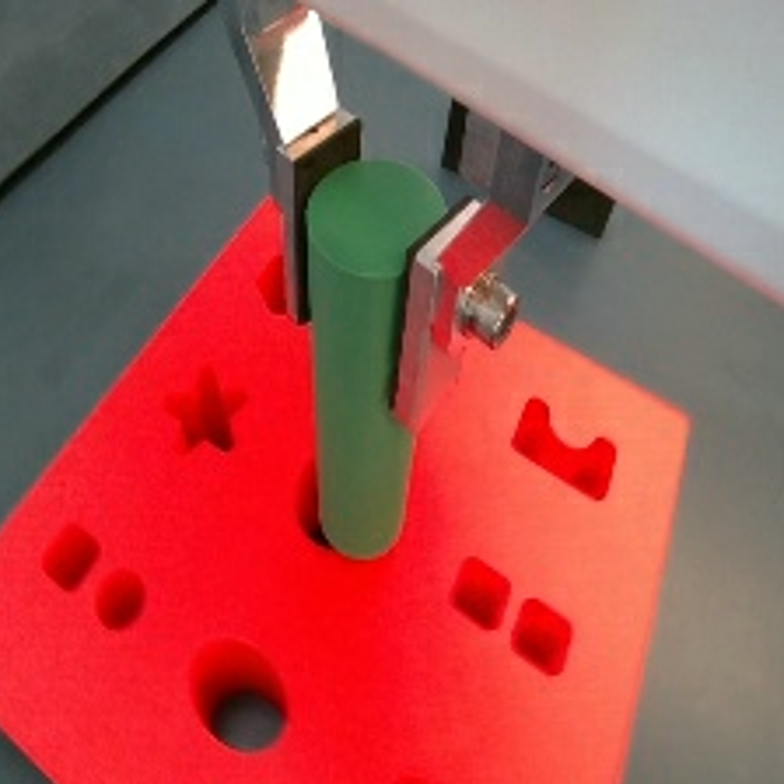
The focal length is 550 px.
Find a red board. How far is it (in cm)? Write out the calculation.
Location: (474, 684)
Opposite edges: (49, 470), (627, 739)
Size in pixels = sqrt((627 - 49)**2 + (739 - 470)**2) = 638 px
Physical size ~ 23.0 cm
Depth = focal length * physical size / size in pixels = 550 * 23.0 / 638 = 19.8 cm
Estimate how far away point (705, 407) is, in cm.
31.3
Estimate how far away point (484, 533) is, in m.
0.218
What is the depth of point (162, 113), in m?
0.418
